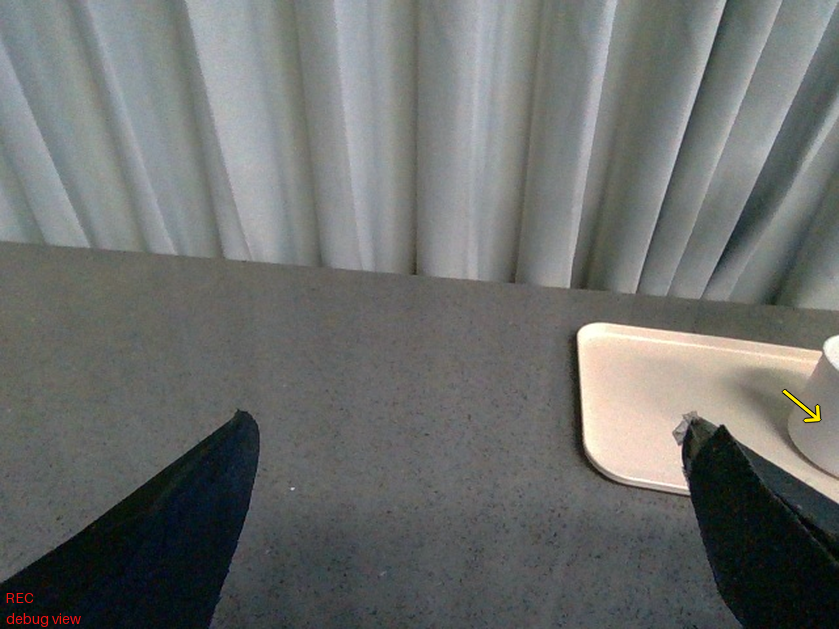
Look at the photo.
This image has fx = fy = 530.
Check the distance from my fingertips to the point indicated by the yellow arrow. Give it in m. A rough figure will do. 0.43 m
